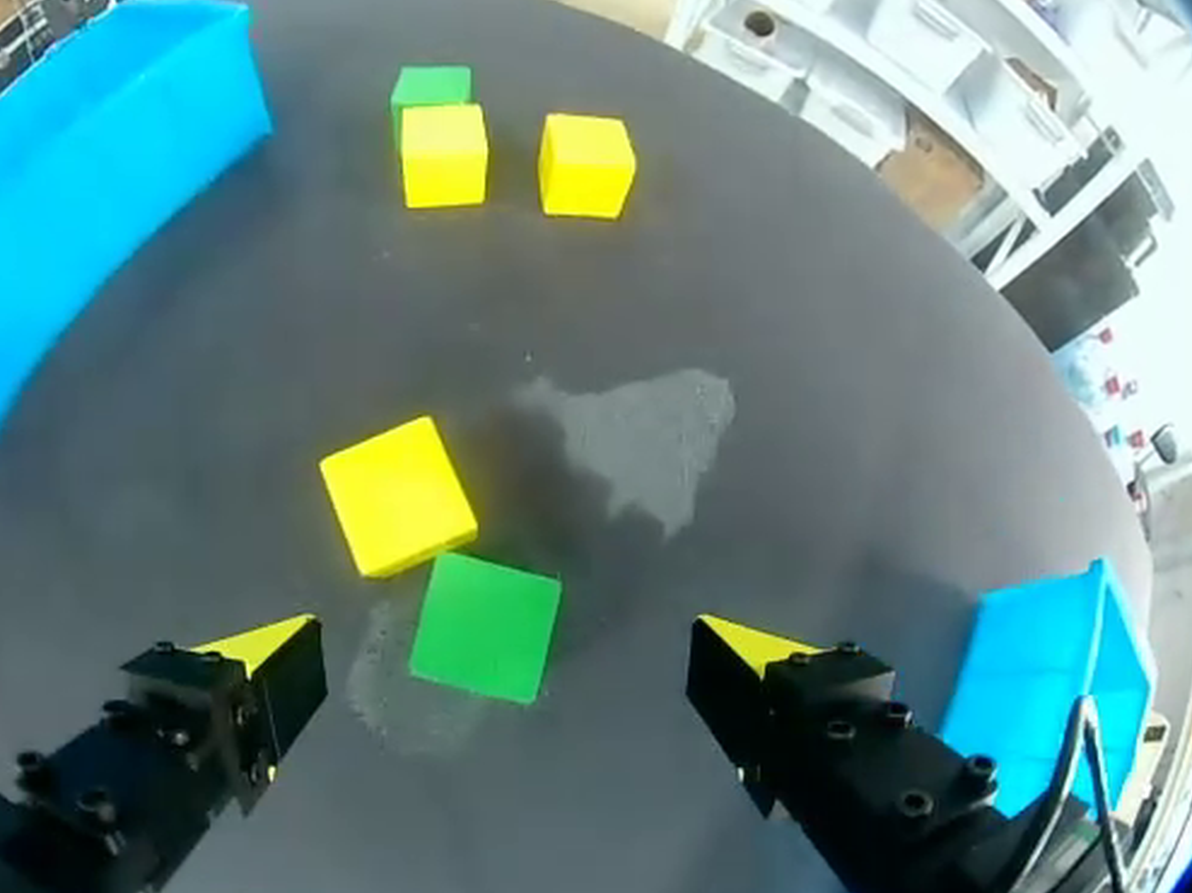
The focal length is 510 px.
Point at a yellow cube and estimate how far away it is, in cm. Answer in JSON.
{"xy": [399, 500], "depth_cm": 11.4}
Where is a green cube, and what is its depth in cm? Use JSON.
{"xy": [491, 614], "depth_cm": 10.6}
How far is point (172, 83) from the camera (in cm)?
11.9
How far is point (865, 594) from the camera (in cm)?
14.5
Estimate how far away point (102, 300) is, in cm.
15.2
